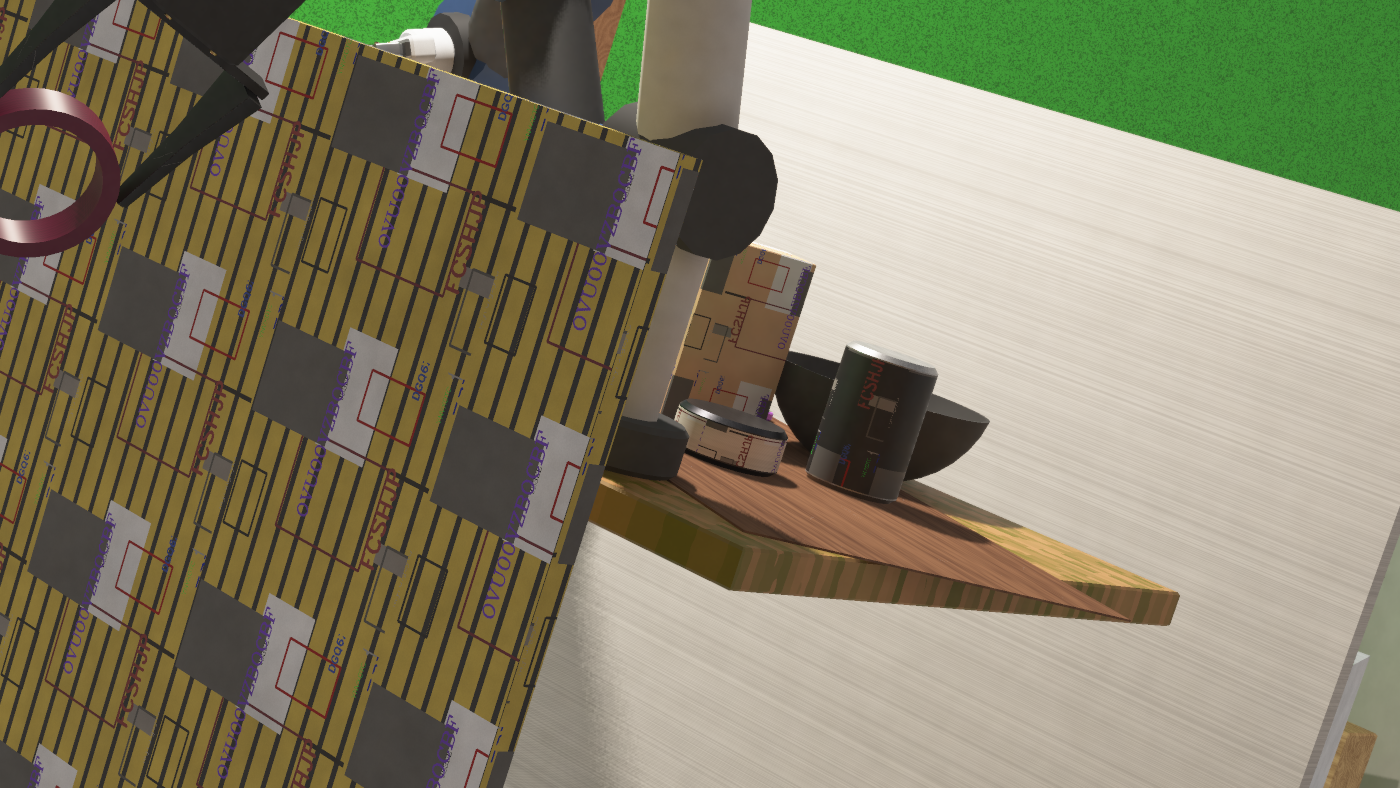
Query: What's the as-the-crow-flies distance from the can located at x=871, y=422 to the box located at x=740, y=330 in meters? Reply in plain English.
Result: From the can located at x=871, y=422 to the box located at x=740, y=330 it is 0.17 m.
Query: Along the viewing direction, how far away is the box located at x=740, y=330 in meters? Reply in plain English.
Result: The scene depth at the box located at x=740, y=330 is 2.00 m.
Query: Tell me the distance between the camera and the can located at x=871, y=422. (Unit: meters) Reply in plain English.
Result: The camera is separated from the can located at x=871, y=422 by 1.89 m.
Query: Check whether the distance from the camera to pixel x=761, y=276 is below 4.7 m.
Result: Yes.
Query: From the camera's point of view, is pixel x=874, y=351 more than 1 m away?
Result: Yes.
Query: What depth does the camera see pixel x=93, y=289 at in meters? Reply in plain English.
Result: From the look of it, pixel x=93, y=289 is 1.68 m from the camera.
Query: How much distance separates the camera from pixel x=846, y=430 in meters? Reply in plain English.
Result: Pixel x=846, y=430 sits 1.89 m from the camera.
